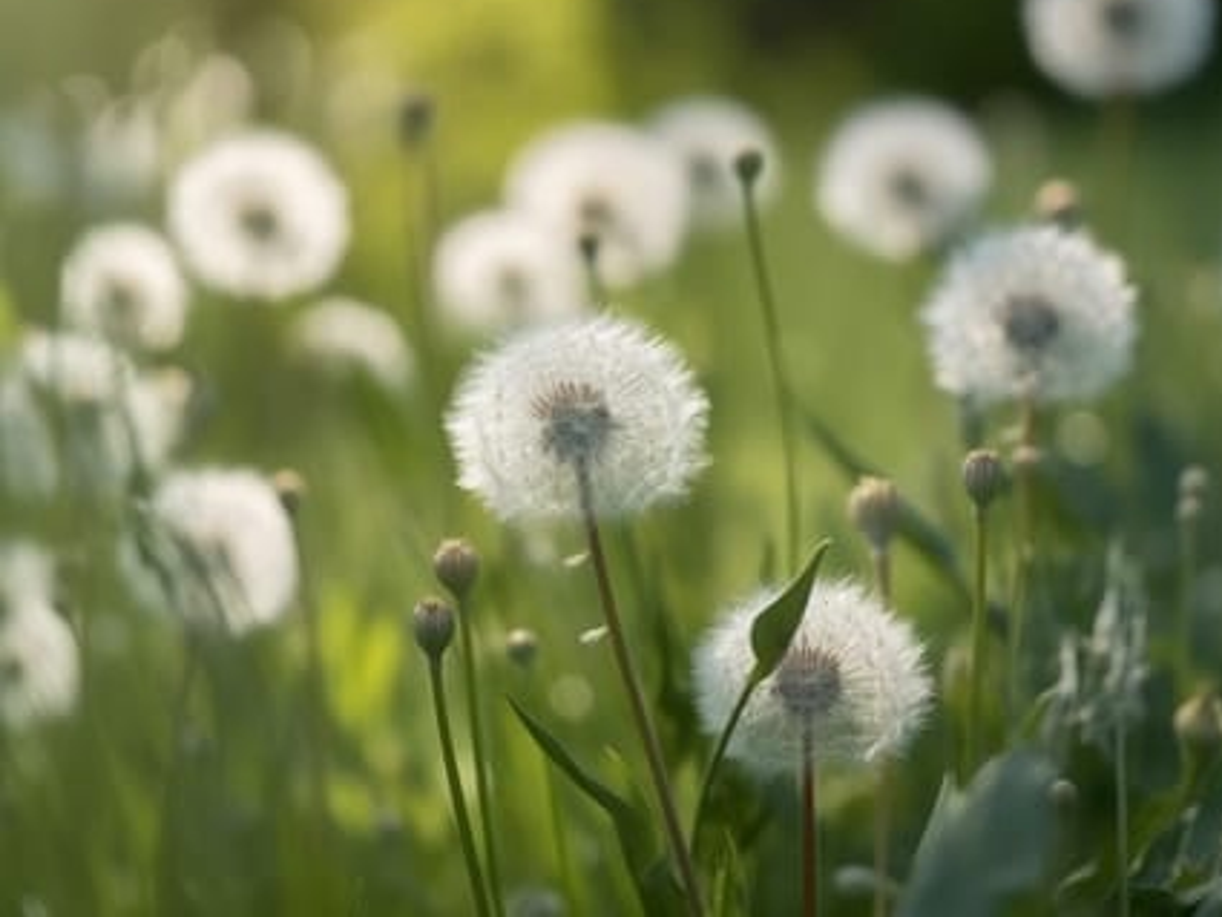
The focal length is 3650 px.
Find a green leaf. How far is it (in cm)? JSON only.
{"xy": [907, 513], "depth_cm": 73.6}
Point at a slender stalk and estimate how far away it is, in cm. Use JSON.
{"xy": [772, 352], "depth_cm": 71.0}
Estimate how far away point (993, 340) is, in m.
0.729
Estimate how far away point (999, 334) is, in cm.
72.9
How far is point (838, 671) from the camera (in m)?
0.605
